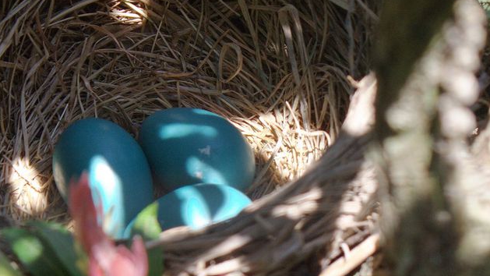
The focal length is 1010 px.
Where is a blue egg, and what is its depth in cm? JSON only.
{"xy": [199, 206], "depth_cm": 23.2}
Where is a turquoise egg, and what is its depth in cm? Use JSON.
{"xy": [104, 169], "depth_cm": 25.5}
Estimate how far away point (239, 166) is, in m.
0.259
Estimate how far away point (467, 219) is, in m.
0.142
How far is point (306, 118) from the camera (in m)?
0.260
